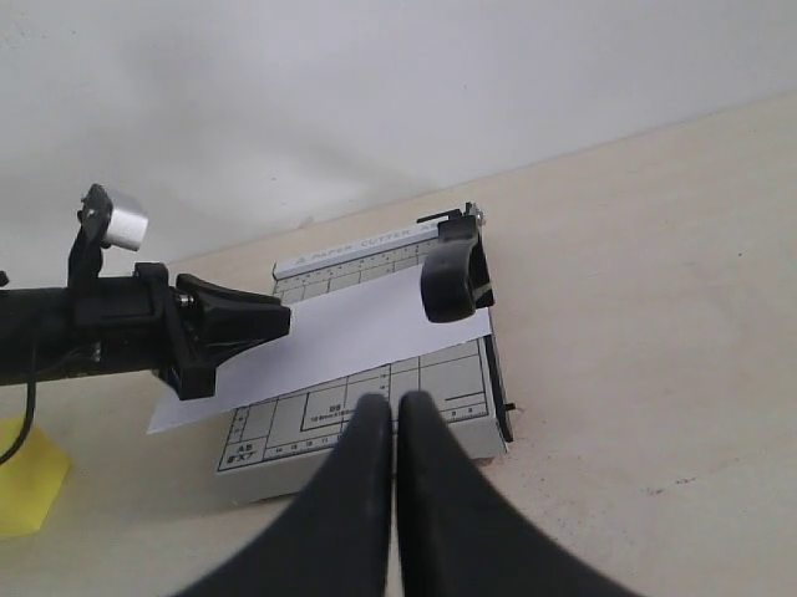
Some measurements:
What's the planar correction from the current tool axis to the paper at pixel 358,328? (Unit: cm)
2.4 cm left and 12.3 cm down

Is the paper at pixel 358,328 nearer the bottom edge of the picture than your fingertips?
no

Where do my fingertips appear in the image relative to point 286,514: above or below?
above

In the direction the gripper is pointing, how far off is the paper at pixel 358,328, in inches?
roughly 11.9 in

